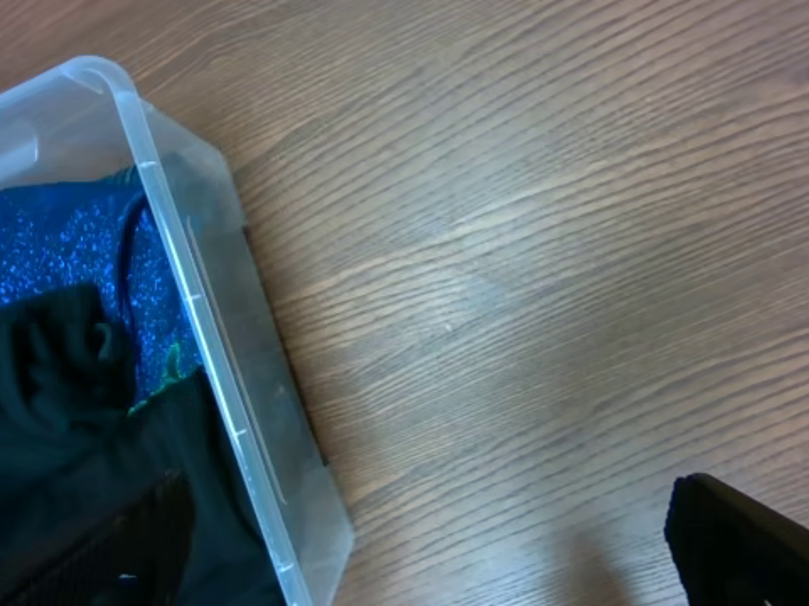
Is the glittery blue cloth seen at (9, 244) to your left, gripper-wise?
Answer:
yes
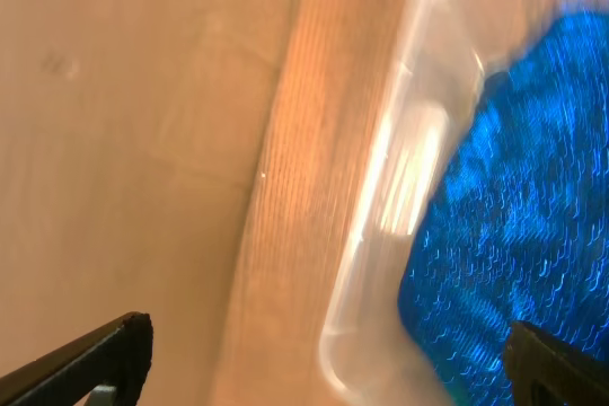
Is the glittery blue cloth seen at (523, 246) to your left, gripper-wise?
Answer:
no
